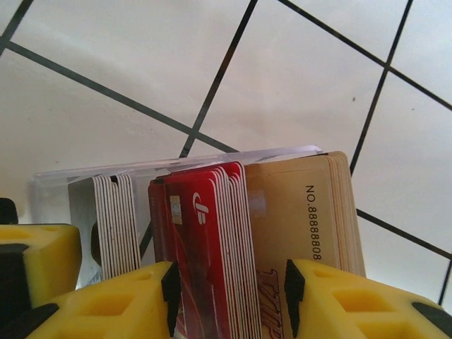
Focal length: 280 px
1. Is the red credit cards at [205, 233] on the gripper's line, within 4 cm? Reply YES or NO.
YES
